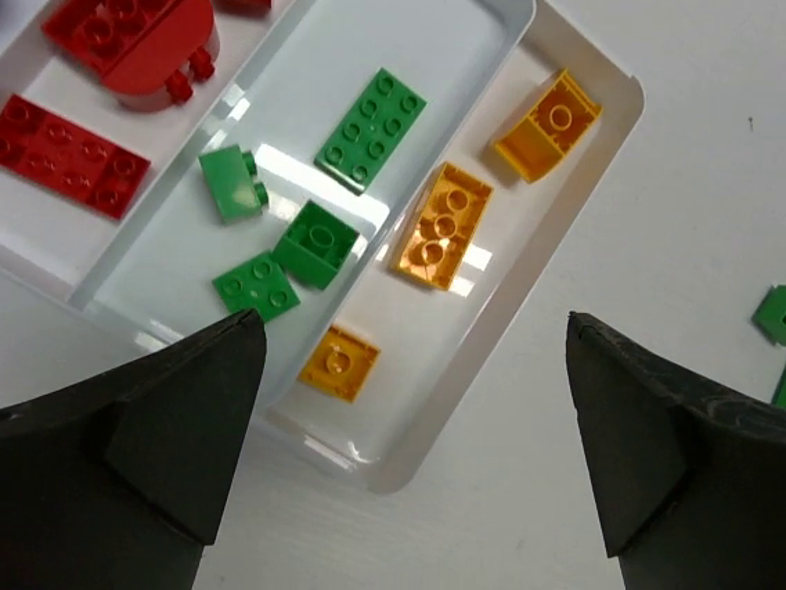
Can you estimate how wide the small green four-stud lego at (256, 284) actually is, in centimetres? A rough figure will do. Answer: around 3 cm
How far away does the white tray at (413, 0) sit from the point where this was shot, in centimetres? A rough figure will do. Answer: around 31 cm
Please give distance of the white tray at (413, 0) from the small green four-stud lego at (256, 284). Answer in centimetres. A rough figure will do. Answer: around 18 cm
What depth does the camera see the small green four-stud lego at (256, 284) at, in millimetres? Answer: around 267 mm
